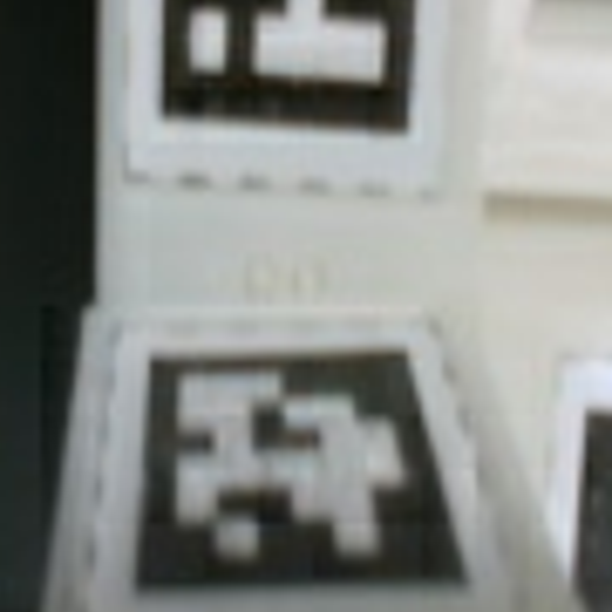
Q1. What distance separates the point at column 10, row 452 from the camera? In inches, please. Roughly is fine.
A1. ~8 in

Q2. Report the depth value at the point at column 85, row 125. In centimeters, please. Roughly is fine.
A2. ~18 cm

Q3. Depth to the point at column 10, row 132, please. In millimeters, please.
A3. ~181 mm

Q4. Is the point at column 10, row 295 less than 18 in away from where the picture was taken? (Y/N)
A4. Y

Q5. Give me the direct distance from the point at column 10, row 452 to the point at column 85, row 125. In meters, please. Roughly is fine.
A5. ~0.04 m

